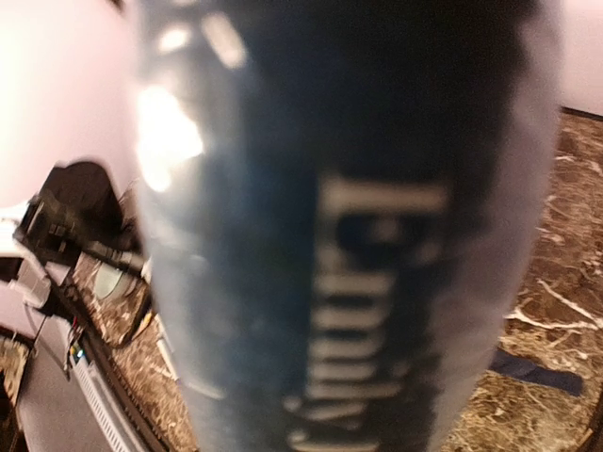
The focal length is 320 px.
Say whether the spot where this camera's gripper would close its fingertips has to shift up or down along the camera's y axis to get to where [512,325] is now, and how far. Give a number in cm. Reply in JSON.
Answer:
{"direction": "down", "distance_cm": 5.1}

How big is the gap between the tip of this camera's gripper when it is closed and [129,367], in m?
0.552

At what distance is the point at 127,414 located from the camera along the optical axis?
1.474ft

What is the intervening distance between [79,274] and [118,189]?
294mm

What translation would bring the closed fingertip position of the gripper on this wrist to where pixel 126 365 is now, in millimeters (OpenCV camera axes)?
(-312, 209, 418)

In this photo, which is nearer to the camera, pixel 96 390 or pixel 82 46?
pixel 96 390

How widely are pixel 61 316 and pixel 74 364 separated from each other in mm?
129

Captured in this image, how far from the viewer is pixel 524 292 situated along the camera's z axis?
282mm

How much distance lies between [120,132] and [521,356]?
107.1 cm

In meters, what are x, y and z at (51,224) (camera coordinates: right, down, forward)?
(-0.245, -0.002, 0.265)

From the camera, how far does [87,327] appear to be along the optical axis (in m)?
0.635

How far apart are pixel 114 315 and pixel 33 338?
21.13 inches

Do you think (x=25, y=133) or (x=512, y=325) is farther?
(x=25, y=133)

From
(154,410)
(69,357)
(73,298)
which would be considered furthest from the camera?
(73,298)

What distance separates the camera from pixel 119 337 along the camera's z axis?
22.10 inches

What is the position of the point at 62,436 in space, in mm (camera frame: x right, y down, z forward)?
(-530, 483, 500)

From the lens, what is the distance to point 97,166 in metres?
0.247

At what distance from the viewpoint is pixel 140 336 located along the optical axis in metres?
0.529

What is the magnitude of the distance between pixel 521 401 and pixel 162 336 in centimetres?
52.6

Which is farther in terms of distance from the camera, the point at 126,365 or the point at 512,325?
the point at 126,365

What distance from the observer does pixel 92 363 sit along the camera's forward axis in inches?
22.15

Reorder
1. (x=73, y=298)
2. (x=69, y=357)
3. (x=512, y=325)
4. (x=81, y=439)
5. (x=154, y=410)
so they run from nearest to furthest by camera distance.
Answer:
(x=154, y=410), (x=512, y=325), (x=81, y=439), (x=69, y=357), (x=73, y=298)

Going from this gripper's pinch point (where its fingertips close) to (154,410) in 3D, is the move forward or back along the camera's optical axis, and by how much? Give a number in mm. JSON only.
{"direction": "back", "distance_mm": 25}

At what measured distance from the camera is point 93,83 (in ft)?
2.486

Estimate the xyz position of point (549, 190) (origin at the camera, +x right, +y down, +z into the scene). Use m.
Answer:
(0.320, -0.045, 0.313)

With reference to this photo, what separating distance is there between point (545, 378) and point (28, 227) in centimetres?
56.2

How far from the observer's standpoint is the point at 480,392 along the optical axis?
25.8 centimetres
